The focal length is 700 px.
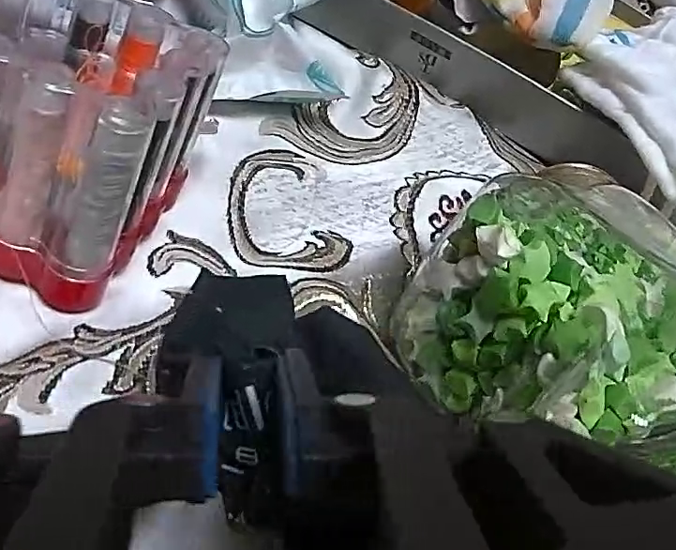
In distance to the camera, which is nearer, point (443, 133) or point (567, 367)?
point (567, 367)

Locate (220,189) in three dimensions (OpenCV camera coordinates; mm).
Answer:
(-41, -30, 239)

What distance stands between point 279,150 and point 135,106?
0.117 meters

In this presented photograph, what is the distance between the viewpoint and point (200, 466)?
0.091 meters

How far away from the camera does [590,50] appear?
305 millimetres

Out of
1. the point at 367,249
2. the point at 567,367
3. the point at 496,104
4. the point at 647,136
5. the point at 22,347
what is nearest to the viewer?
the point at 22,347

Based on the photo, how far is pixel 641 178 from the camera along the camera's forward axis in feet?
0.968

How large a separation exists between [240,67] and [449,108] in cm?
10.6

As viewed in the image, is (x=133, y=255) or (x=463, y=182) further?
(x=463, y=182)

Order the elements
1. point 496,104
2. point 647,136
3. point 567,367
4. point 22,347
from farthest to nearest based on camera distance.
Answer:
point 496,104 → point 647,136 → point 567,367 → point 22,347

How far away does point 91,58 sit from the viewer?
0.196m

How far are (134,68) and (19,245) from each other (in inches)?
2.66

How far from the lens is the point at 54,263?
0.171 meters

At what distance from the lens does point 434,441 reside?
8.7cm

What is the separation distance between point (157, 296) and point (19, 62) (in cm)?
7.6

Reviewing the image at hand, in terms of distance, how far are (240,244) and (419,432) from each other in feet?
0.472

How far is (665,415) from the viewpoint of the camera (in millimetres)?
173

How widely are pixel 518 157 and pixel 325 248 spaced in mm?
122

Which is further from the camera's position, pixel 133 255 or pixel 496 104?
pixel 496 104

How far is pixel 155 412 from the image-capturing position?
9.5 cm

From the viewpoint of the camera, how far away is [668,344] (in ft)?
0.652

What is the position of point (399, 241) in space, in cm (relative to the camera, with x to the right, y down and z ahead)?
(2.3, -1.2, 25.7)

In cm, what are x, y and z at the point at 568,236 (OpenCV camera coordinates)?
(7.4, -1.1, 21.6)
